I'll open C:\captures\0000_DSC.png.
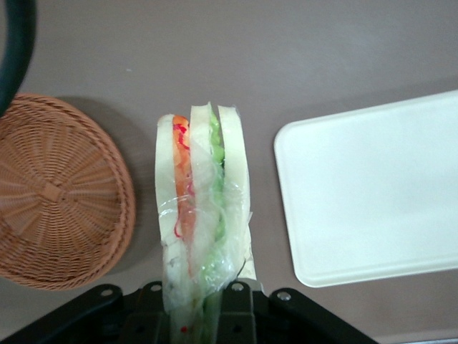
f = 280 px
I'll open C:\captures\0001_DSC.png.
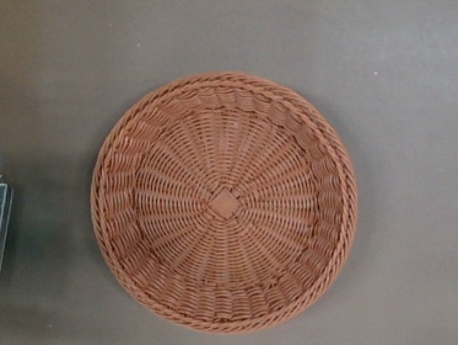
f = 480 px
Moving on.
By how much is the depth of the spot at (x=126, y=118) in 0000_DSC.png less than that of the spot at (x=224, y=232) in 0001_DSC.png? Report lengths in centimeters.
14.9 cm
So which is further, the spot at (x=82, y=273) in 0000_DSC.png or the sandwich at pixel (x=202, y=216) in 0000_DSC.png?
the spot at (x=82, y=273) in 0000_DSC.png
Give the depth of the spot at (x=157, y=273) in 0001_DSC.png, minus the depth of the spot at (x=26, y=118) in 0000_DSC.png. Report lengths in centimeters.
17.1 cm
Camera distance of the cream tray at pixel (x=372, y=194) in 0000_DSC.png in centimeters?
41.8 cm
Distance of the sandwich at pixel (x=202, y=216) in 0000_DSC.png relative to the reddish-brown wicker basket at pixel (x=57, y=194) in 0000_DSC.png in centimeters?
39.9 cm
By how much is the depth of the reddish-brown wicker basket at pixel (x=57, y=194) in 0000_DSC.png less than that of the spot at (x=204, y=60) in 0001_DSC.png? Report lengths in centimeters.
12.2 cm
